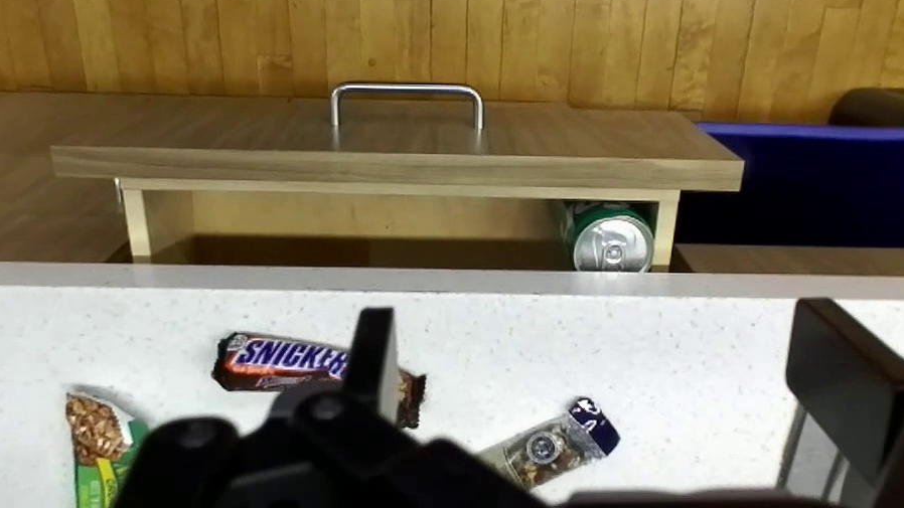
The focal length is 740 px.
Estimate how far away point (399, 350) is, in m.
0.458
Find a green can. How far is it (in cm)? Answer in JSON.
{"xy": [607, 236], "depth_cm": 48.6}
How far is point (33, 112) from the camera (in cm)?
99.2
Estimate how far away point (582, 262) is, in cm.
49.3
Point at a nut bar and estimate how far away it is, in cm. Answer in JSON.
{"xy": [268, 362], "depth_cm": 44.3}
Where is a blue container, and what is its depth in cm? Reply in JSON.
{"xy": [849, 186], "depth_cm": 82.3}
